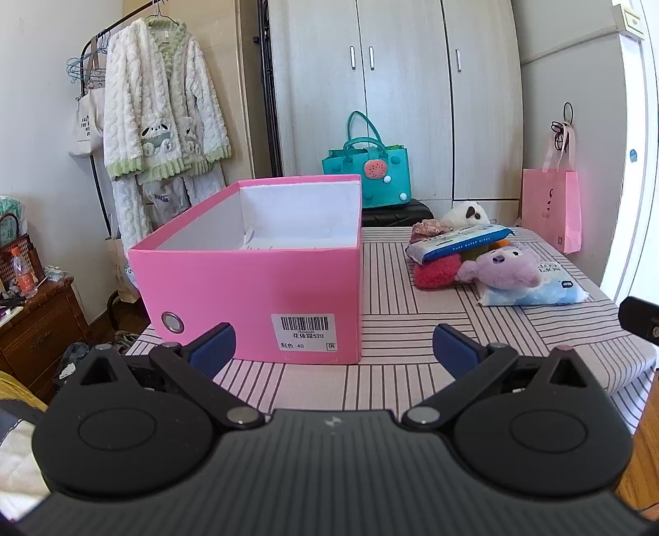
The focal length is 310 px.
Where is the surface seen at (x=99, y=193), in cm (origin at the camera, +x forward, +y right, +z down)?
(121.4, -117.7, -30.7)

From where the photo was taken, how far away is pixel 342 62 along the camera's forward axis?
3.378 ft

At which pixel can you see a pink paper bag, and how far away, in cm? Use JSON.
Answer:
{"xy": [554, 210], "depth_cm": 82.1}

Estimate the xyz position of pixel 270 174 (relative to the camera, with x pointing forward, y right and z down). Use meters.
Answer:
(1.471, -0.301, -0.397)

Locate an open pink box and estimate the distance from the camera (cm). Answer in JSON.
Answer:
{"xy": [255, 280], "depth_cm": 22.3}

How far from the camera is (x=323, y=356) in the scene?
9.93 inches

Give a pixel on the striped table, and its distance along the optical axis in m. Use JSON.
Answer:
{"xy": [412, 330], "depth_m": 0.293}

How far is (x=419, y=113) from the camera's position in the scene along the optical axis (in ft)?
3.60

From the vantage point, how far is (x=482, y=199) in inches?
48.31

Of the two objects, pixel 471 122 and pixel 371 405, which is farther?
pixel 471 122

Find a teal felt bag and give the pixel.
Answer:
(366, 173)

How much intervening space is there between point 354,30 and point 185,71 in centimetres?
68.8

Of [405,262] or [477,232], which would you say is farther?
[405,262]

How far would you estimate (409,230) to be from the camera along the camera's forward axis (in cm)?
54.0

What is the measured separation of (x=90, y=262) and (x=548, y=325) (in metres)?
1.72

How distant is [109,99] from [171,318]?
912 mm

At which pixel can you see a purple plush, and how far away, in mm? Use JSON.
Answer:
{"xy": [501, 268], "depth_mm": 296}

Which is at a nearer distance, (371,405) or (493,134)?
(371,405)

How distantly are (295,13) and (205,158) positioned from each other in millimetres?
708

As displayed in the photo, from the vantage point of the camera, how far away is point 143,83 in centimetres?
78.8

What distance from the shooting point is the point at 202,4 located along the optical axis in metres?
0.99

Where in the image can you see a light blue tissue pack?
(539, 290)

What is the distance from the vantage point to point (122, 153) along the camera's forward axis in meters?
0.76
